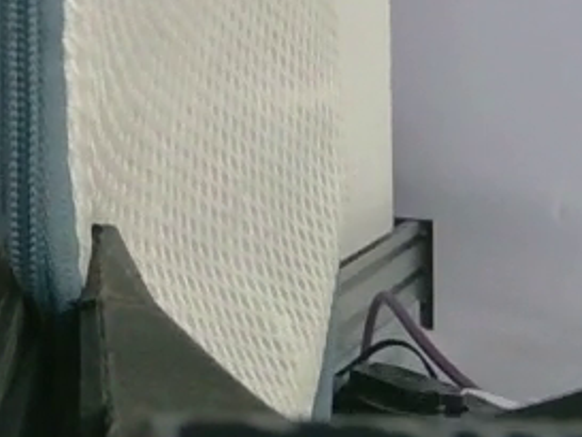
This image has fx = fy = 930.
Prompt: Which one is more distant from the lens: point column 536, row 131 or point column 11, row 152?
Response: point column 536, row 131

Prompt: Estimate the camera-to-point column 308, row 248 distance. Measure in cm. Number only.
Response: 22.2

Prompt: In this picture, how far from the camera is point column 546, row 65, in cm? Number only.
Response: 72.1

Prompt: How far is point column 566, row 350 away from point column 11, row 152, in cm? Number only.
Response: 71.4

